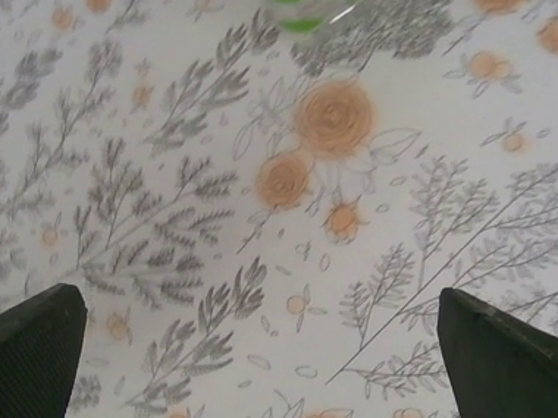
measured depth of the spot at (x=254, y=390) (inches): 11.5
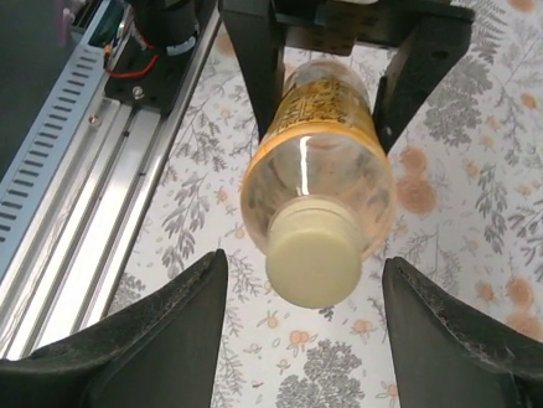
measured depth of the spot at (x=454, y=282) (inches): 18.4
